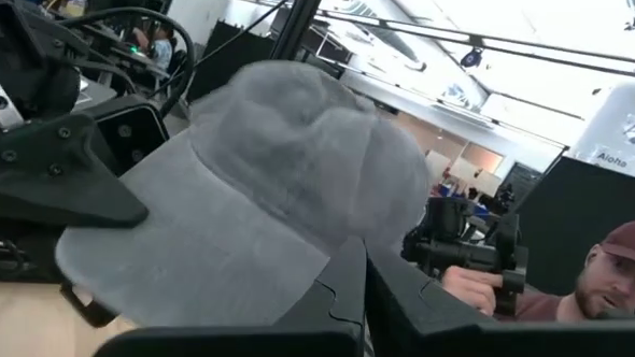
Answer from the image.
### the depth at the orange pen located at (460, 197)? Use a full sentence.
No orange pen in view, so I can't say.

### Say the depth of the point at (47, 315). Use a full sentence.
The camera sees the point at (47, 315) at a depth of 54.0 centimetres.

### In this picture, how far from the camera is the point at (480, 110)? Use a full sentence.
In this image, the depth of the point at (480, 110) is roughly 432.4 centimetres.

### Please tell me the depth of the brim located at (193, 258) as seen from the camera. Use a full sentence.
The depth of the brim located at (193, 258) is 14.4 centimetres.

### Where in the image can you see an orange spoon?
I don't see an orange spoon.

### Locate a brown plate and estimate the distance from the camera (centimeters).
The camera can't see the brown plate from here.

